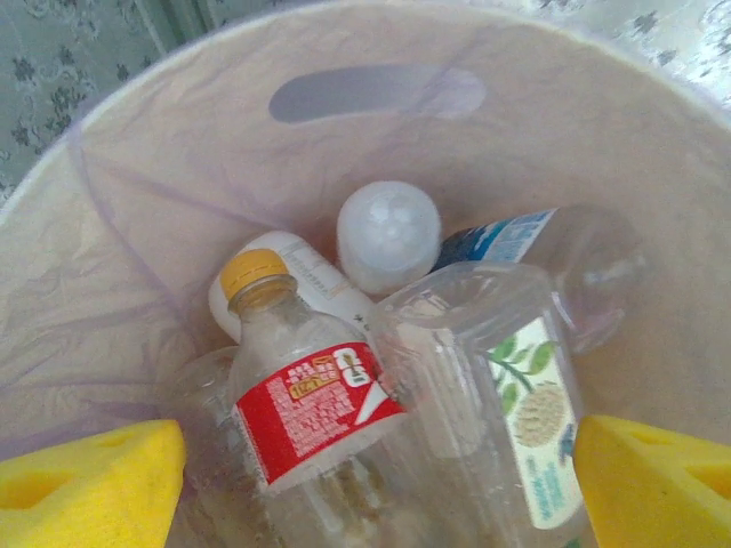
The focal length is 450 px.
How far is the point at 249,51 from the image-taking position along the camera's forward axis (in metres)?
0.147

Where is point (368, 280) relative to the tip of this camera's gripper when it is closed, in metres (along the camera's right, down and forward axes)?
(-0.003, -0.032, 0.139)

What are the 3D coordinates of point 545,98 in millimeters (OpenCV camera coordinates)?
(68, -68, 173)

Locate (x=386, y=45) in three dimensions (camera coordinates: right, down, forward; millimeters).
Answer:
(6, -84, 163)

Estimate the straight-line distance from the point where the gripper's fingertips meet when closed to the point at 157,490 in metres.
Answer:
0.043

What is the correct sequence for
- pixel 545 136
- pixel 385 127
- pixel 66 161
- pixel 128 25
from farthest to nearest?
pixel 128 25 → pixel 385 127 → pixel 545 136 → pixel 66 161

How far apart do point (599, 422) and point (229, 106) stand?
0.154m

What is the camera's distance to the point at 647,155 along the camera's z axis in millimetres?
164

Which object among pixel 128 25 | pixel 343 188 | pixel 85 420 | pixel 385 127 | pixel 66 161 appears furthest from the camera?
pixel 128 25

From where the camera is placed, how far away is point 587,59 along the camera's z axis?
6.06 inches

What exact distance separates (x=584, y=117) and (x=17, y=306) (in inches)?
7.86

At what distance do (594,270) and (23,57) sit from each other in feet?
1.000

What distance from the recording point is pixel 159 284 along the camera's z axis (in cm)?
19.9

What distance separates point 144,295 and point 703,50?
35.3cm

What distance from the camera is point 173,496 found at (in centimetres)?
8.9

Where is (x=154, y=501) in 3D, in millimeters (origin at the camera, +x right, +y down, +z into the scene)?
(-40, 42, 82)

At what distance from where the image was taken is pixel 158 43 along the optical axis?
34.4 cm

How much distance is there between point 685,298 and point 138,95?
20.6cm

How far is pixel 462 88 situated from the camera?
0.597 feet

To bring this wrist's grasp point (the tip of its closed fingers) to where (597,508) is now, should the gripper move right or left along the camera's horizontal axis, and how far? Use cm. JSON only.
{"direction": "right", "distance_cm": 4.2}

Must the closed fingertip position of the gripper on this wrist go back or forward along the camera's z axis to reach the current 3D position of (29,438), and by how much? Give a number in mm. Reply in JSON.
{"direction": "forward", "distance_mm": 37}

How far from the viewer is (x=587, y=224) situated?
194 millimetres

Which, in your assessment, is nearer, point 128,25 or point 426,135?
point 426,135

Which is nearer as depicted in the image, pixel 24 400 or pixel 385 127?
pixel 24 400

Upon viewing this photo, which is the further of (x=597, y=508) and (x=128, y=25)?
(x=128, y=25)

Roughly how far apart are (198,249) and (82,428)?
91 mm

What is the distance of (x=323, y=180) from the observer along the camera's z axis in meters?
0.238
